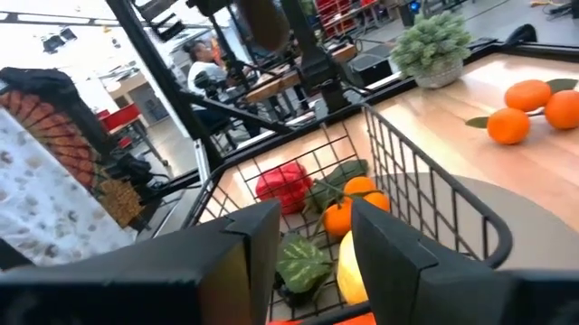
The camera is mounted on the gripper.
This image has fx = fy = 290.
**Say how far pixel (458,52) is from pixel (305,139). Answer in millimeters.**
376mm.

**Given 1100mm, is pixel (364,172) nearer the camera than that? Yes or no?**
Yes.

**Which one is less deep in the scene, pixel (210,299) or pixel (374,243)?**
Pixel (210,299).

